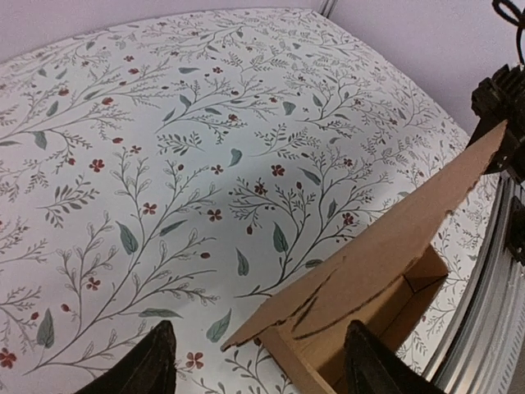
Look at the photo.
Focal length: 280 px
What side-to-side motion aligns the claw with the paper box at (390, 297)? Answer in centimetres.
13.4 to the right

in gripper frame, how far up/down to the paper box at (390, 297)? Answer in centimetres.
11.8 down

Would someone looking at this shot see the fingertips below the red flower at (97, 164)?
yes

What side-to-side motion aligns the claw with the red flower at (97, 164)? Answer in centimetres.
17.0 to the left

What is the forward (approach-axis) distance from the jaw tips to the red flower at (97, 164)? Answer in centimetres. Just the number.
18.3

